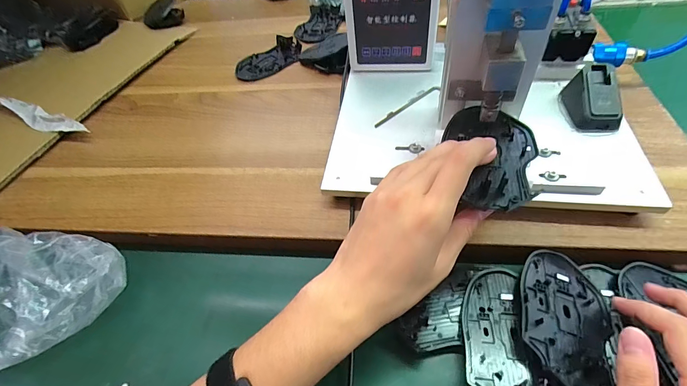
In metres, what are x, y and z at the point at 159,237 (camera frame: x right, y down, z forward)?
(-0.198, 0.048, 0.367)

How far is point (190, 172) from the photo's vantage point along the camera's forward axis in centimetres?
41.4

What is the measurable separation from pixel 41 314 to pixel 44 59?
54.4 cm

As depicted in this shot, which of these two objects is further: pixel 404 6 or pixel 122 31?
pixel 122 31

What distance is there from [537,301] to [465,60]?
0.205 metres

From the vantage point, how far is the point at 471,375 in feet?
0.816

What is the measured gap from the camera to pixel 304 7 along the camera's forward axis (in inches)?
26.97

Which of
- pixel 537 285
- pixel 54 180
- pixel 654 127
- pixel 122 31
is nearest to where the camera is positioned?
pixel 537 285

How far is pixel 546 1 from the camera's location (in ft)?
0.698

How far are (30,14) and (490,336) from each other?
3.005 feet

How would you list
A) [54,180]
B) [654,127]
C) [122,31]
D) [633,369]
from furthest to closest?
[122,31], [54,180], [654,127], [633,369]

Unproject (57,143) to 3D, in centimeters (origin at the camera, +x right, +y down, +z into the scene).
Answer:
(-38.8, -6.7, 46.2)

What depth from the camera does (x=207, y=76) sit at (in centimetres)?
54.2

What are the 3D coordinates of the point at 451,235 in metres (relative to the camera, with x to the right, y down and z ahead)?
(0.080, 0.031, 0.251)

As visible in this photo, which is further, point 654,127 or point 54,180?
point 54,180

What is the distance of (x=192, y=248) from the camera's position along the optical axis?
37.2 cm

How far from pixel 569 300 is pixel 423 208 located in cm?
15.9

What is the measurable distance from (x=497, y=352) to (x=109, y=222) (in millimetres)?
401

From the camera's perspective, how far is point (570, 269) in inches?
11.63

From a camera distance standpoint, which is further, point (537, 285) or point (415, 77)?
point (415, 77)

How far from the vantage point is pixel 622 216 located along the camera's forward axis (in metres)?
0.307

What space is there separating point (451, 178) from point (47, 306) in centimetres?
37.6

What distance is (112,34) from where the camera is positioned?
64.8 centimetres
